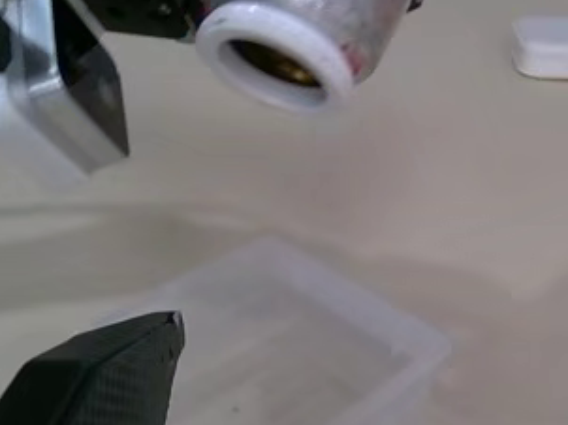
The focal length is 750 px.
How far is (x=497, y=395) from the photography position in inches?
11.44

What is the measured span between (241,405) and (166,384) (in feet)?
0.647

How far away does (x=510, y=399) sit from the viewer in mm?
289

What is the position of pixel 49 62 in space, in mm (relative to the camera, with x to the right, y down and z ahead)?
(-62, -40, 212)

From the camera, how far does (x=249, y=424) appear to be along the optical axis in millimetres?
282

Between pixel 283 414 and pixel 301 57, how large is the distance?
0.145 m

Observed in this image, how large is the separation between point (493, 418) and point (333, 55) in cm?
16.2

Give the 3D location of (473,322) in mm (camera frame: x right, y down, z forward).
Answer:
(86, 49, 328)

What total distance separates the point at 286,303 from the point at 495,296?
0.327ft

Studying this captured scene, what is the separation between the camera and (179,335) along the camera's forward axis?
11.4cm

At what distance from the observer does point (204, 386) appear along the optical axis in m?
0.300

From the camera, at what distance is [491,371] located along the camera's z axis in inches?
11.92

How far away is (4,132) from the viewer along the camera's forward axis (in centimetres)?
21.9

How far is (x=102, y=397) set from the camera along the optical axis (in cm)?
7.7

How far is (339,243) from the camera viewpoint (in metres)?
0.382

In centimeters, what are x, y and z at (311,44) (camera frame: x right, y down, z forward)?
(0.7, -4.4, 20.0)
